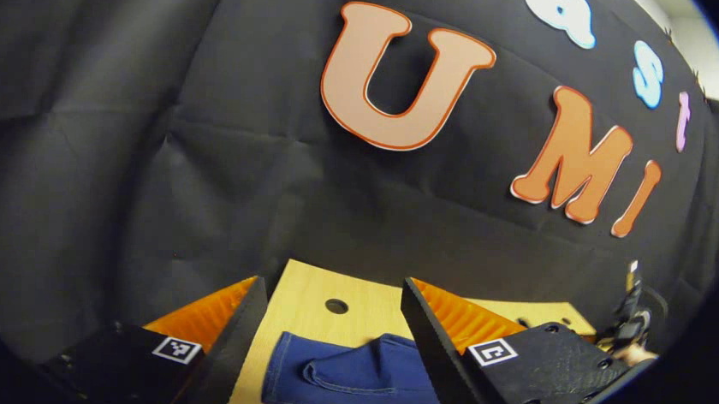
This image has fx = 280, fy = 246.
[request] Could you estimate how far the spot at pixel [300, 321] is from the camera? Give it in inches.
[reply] About 8.2 inches.
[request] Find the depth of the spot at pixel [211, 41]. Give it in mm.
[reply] 154 millimeters.
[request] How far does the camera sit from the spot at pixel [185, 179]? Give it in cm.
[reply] Close to 20.1 centimeters.
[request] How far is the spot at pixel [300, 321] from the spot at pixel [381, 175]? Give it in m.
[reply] About 0.158 meters.
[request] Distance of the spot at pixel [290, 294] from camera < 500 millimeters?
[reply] yes
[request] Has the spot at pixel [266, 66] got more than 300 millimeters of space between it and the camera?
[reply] no
